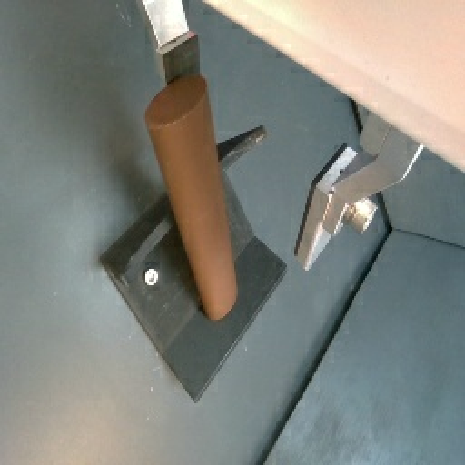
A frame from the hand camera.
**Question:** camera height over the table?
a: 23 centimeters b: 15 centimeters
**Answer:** a

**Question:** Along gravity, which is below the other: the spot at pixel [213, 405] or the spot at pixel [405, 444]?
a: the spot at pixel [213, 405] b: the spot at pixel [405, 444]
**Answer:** a

